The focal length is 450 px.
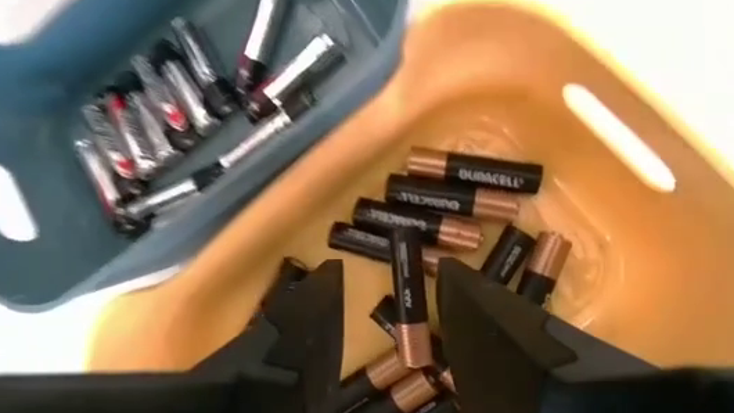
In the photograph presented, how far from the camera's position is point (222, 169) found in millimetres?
168

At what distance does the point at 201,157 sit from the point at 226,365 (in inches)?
5.13

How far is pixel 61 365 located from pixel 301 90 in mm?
160

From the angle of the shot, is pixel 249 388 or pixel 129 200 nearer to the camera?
pixel 249 388

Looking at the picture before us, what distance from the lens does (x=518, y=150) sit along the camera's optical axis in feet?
0.49

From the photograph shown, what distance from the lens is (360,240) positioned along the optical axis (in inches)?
6.03

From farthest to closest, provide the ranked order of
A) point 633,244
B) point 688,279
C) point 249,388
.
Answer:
1. point 633,244
2. point 688,279
3. point 249,388

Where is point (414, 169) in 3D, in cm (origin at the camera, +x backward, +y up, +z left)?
(-15.2, 1.2, -1.6)

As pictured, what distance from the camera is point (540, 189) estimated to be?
0.15 m

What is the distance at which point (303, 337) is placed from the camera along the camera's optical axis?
0.221ft

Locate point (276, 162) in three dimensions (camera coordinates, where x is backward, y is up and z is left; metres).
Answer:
(-0.124, 0.012, 0.025)

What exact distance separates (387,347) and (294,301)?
0.271 ft

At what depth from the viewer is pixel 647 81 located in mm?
149

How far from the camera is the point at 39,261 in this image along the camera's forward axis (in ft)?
0.47

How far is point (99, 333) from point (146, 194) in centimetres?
7.1

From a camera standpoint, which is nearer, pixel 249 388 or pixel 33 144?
pixel 249 388

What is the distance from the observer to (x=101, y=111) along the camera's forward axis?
182 millimetres

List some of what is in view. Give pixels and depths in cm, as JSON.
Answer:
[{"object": "orange tray", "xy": [628, 237], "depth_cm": 13.5}]
